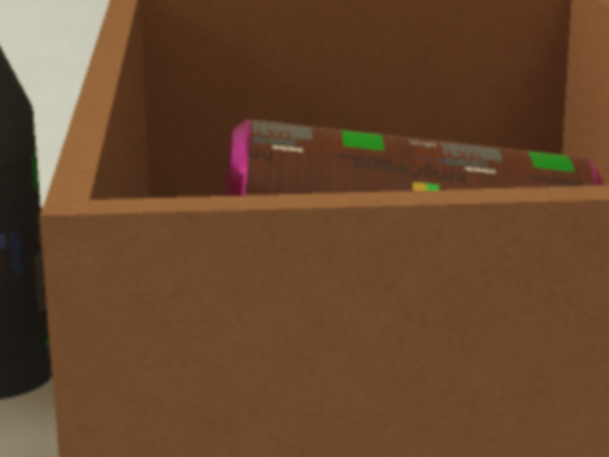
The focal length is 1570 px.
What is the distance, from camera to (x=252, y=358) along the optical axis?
0.395 m

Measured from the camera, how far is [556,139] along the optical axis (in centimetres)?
68.3

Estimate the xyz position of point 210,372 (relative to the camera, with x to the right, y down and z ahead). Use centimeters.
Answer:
(-2.4, 3.6, 39.5)

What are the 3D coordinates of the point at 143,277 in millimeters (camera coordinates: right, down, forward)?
(-40, 12, 386)

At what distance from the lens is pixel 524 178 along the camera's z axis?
0.511 m

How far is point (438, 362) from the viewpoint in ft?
1.304

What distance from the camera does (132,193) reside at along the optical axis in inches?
22.12

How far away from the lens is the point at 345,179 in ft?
1.645

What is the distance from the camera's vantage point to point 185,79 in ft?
2.184

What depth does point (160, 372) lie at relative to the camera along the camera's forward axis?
1.294ft

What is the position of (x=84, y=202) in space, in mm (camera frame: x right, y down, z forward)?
(-54, -6, 388)

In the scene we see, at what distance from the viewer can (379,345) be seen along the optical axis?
1.297 ft
